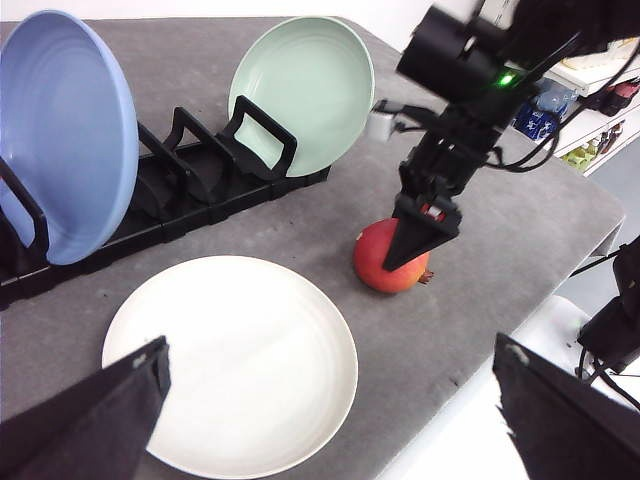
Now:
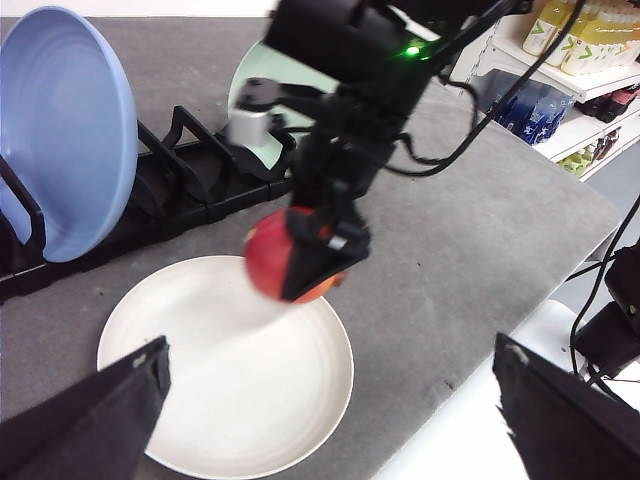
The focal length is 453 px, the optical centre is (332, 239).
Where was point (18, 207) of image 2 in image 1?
[21, 210]
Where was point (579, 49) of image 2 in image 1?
hidden
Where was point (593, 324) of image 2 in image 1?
[598, 319]
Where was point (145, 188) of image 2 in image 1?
[147, 190]
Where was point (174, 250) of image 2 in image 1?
[177, 251]
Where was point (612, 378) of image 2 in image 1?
[618, 373]
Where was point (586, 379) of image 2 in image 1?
[590, 373]
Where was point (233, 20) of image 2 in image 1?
[233, 20]
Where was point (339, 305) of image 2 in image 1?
[342, 304]
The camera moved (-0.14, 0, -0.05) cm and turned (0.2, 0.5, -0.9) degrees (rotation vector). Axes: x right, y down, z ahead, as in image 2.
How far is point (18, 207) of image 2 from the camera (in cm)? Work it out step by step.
Same point in image 1: (21, 210)
Lens distortion: small
With the camera's turn undone = (21, 210) rotated by (-0.2, -0.5, 0.9) degrees = (16, 206)
Parallax in x = 16 - 18 = -2 px, too small to triangulate
Depth by eye ≈ 40.5 cm
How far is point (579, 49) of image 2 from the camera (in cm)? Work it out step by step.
Same point in image 1: hidden, so can't triangulate
Depth by eye ≈ 151.2 cm
